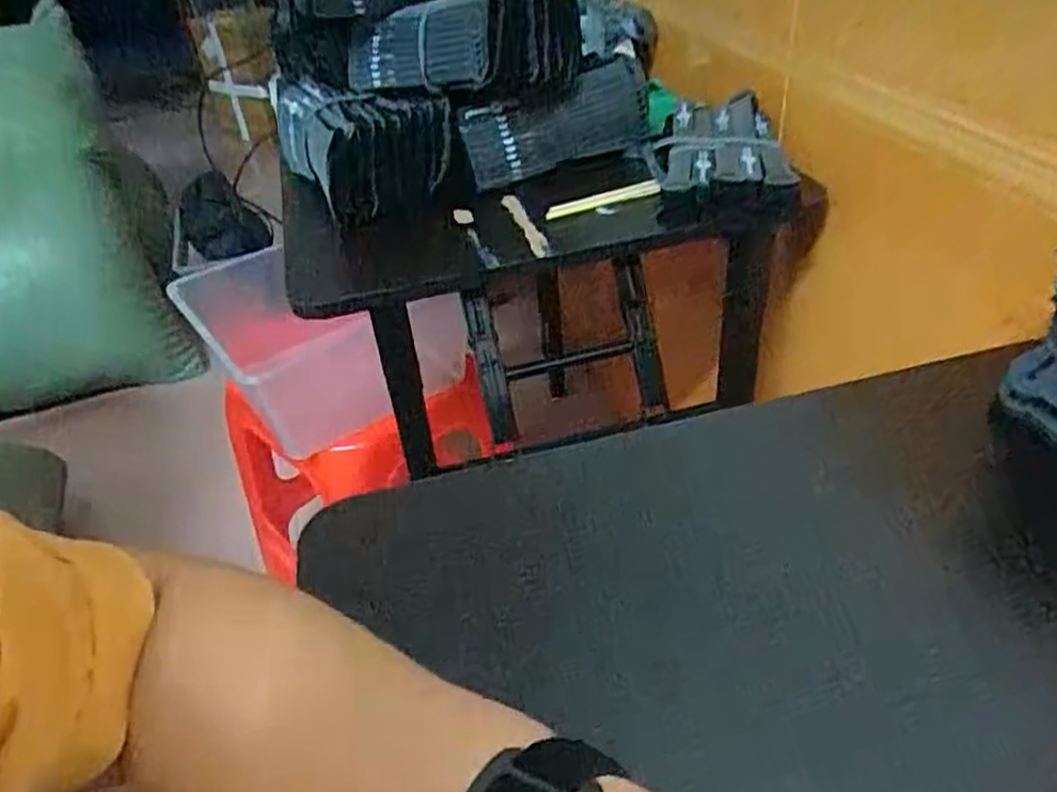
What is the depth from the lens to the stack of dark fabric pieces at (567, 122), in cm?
80.9
